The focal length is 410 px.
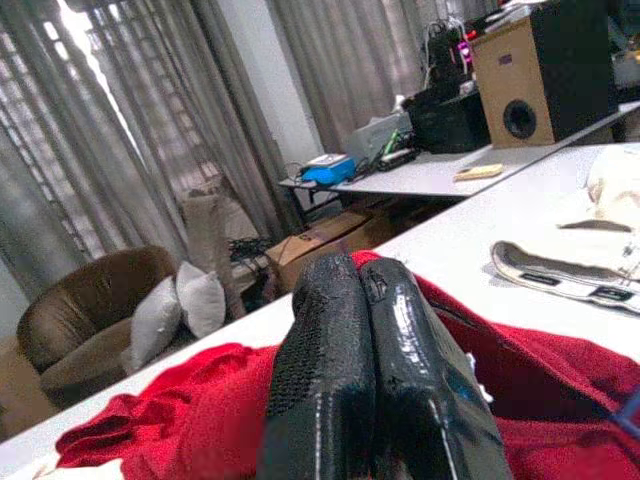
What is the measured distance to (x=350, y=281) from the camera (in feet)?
0.255

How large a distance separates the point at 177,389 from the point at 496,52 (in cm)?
112.6

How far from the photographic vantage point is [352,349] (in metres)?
0.061

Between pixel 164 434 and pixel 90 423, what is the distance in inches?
3.38

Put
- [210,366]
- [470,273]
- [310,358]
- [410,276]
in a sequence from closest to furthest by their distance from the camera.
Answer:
[310,358], [410,276], [210,366], [470,273]

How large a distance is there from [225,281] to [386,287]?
1398mm

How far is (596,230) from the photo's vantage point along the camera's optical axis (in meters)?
0.564

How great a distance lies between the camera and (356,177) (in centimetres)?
158.0

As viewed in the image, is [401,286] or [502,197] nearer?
[401,286]

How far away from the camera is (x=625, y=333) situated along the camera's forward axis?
409mm

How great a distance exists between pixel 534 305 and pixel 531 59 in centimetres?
77.6

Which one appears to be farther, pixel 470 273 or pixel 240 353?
pixel 470 273

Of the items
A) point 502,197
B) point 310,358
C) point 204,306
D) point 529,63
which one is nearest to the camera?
point 310,358

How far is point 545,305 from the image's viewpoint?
49.4cm

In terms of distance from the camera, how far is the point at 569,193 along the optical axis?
2.488ft

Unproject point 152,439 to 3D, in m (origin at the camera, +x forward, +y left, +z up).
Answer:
(0.368, 0.156, -0.184)

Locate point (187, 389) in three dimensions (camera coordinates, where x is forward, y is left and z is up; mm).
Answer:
(438, 148, -164)

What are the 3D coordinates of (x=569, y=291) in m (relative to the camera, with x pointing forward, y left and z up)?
(0.494, -0.303, -0.065)

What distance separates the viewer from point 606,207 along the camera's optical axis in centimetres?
61.2

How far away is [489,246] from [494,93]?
0.677 metres

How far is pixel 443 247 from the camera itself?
0.753m

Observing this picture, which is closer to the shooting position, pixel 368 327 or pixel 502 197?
pixel 368 327

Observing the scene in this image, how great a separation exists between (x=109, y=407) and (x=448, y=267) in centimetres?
51.7
